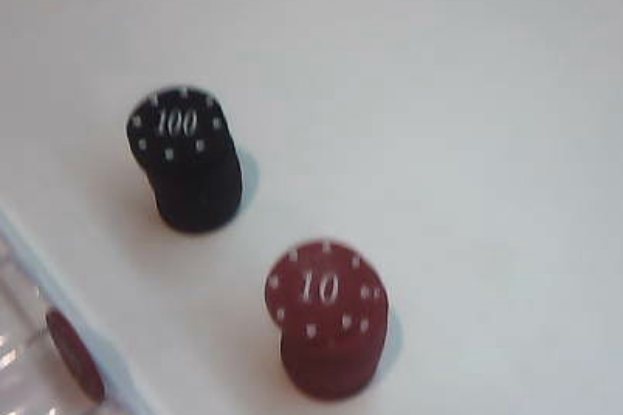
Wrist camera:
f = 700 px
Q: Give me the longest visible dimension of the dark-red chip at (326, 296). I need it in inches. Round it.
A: 2 inches.
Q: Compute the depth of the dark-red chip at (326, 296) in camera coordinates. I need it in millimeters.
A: About 243 millimeters.
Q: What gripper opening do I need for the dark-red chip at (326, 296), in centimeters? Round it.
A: 4 centimeters
